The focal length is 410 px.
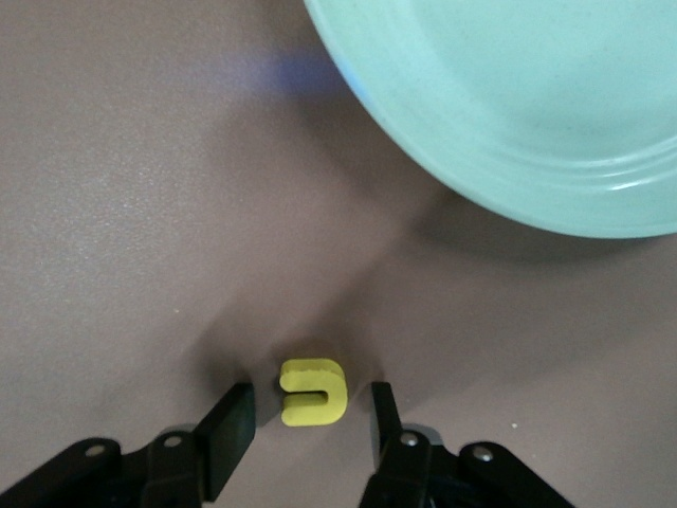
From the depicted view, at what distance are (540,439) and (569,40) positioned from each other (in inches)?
5.83

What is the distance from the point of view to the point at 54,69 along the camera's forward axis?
120 millimetres

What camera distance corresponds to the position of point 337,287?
0.143 meters

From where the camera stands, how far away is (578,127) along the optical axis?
0.130 meters

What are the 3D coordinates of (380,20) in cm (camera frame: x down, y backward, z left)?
(-6.7, -11.5, -1.1)

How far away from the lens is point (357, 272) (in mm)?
142

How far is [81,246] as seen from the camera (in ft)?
0.437

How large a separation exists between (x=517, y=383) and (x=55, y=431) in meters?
0.175

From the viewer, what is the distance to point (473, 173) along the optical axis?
0.116 m

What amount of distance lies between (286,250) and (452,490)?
0.085m

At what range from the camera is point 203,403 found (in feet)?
0.495

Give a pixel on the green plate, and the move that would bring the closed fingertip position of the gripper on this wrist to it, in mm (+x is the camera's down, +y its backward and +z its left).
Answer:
[529, 105], offset (-107, 36, -70)

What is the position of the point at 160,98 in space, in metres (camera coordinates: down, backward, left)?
(-0.048, -0.124, 0.055)

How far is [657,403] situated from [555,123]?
0.125 meters

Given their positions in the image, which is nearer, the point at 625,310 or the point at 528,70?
the point at 528,70

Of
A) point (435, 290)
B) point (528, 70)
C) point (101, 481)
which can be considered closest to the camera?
point (101, 481)

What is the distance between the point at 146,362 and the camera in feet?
0.476

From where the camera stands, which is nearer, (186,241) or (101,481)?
(101,481)
